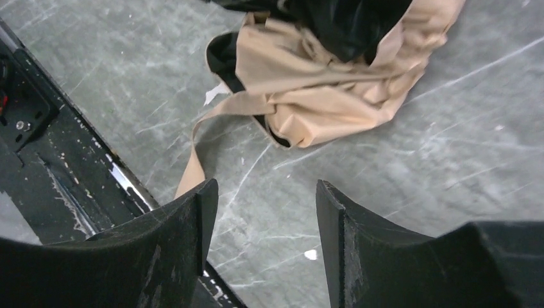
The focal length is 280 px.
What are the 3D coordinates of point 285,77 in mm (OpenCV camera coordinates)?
(7, -59, 219)

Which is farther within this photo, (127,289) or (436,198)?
(436,198)

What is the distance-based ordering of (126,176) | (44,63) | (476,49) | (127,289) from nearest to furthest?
1. (127,289)
2. (476,49)
3. (126,176)
4. (44,63)

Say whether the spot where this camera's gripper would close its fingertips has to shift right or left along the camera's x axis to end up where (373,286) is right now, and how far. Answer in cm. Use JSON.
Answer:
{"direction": "right", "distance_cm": 2.7}

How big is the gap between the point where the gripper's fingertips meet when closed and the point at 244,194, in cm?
11.2

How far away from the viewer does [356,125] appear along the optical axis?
0.718 ft

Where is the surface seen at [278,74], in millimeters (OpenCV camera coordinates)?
(1, -62, 221)

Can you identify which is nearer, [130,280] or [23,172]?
[130,280]

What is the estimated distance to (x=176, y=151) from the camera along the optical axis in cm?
27.9

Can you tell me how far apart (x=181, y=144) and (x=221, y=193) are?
0.066m

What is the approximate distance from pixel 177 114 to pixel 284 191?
0.448 ft

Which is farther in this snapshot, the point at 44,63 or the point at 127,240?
the point at 44,63

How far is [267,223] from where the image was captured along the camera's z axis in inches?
9.77

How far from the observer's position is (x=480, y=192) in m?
0.215

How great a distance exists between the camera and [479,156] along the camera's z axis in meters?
0.219

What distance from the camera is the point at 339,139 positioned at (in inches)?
9.65

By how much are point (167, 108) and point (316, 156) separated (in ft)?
0.532

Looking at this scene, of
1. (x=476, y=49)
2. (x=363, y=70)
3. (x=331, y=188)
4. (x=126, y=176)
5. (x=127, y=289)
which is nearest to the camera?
(x=127, y=289)

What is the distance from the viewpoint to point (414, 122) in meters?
0.233

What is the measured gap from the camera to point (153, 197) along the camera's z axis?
10.96 inches

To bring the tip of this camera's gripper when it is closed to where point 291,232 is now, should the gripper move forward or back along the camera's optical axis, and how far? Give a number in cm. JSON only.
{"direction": "forward", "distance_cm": 9.3}

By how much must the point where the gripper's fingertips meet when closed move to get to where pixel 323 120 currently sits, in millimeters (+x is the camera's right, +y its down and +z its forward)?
(43, -45, 76)

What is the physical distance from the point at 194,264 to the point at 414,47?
0.206 m

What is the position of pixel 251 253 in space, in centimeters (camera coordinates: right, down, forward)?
(-2.3, 9.0, 24.7)

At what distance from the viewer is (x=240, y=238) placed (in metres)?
0.252

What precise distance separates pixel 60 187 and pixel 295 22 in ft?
0.971

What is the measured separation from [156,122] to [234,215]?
0.128 m
